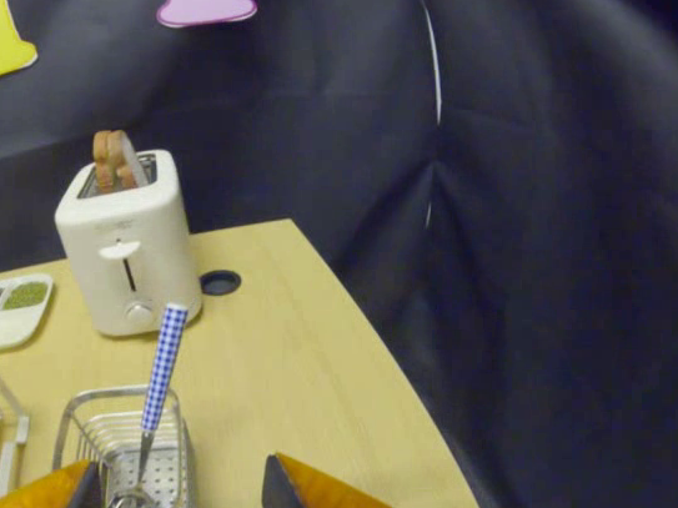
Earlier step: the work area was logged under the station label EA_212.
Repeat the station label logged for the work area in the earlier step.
EA_212
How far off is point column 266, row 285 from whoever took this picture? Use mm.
465
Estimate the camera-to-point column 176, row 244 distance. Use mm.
346
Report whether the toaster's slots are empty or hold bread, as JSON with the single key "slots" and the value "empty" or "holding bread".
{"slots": "holding bread"}
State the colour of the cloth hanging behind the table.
The cloth is dark navy blue.
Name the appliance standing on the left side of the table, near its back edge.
a toaster
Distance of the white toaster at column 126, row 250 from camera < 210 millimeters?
no
